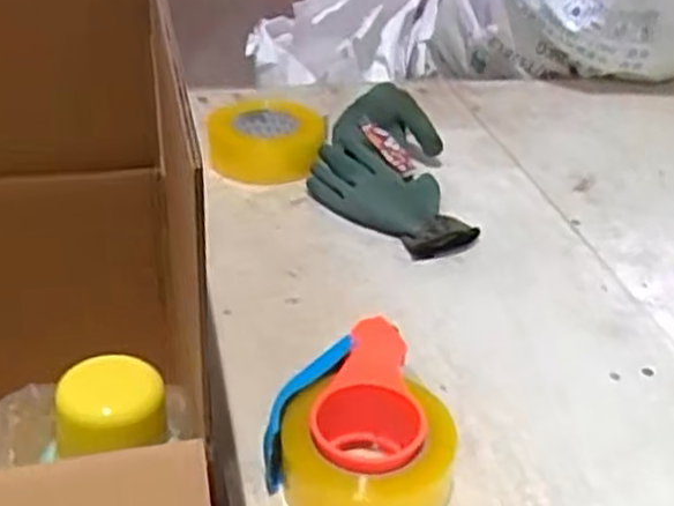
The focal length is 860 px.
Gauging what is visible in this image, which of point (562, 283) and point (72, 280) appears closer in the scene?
point (562, 283)

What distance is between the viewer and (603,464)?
631mm

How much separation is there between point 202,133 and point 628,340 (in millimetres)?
587

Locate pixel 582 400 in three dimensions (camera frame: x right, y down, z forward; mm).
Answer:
(198, 119, 692)

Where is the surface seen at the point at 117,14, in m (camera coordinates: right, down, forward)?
(-0.203, -0.221, 0.800)

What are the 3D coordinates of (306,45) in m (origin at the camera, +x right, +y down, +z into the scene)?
(-0.047, -0.319, 1.328)

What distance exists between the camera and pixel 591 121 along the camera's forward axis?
1.174 m

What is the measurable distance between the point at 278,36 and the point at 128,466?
881mm

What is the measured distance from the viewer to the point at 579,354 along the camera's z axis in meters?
0.746

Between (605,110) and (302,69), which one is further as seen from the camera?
(302,69)

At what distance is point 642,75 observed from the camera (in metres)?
1.249

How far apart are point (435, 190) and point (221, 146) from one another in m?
0.260

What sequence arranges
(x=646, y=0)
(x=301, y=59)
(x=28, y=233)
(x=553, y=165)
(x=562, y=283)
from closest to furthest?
(x=562, y=283)
(x=28, y=233)
(x=553, y=165)
(x=646, y=0)
(x=301, y=59)

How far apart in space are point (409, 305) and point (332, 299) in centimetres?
7.2

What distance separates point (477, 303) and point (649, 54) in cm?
60.4

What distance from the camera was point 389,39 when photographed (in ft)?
4.439

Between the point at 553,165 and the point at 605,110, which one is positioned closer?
the point at 553,165

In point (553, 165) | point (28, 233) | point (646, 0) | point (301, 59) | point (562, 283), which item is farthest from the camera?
point (301, 59)

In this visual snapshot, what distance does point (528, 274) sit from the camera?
0.850 meters

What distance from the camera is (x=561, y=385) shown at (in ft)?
2.320

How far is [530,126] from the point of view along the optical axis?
113.1cm

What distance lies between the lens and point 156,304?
38.65 inches

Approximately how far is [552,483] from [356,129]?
51.2cm
